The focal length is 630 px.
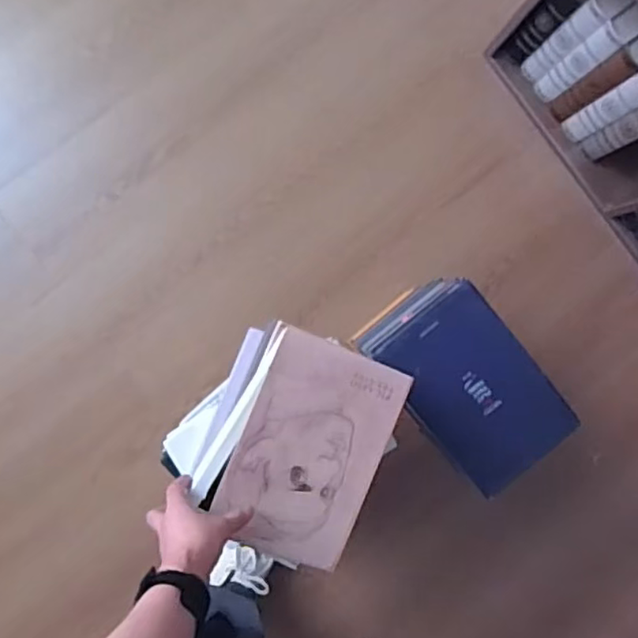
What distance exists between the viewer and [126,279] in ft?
3.938

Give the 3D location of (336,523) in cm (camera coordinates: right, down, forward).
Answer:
(2.0, 23.2, 71.5)

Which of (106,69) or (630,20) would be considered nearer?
(630,20)

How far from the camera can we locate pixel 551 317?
4.222 ft

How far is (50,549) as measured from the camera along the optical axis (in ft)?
3.958

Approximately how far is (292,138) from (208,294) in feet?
1.117

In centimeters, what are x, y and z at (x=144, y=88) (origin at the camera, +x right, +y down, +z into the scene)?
(-32.1, -42.5, 116.1)

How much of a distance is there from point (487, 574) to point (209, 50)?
3.841ft

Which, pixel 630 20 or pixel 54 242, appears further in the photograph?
pixel 54 242

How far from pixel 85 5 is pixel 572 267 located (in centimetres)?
106.5

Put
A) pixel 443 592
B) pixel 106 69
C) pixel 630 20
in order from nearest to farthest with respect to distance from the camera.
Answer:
1. pixel 630 20
2. pixel 106 69
3. pixel 443 592

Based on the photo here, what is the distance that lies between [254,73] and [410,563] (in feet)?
3.301

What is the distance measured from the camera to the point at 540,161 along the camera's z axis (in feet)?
4.132

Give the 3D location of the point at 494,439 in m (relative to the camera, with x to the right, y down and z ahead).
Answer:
(0.250, 0.171, 0.900)

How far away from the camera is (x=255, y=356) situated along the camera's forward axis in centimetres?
78.7

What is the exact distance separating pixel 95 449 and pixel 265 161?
639 mm

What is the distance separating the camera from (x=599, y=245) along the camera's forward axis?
4.176 feet

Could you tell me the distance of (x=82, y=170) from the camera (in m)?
1.165

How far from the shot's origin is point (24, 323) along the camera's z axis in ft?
3.941

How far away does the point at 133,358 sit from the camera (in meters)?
1.214

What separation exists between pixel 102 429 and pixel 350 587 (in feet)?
1.865

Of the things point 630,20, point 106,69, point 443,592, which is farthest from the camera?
point 443,592
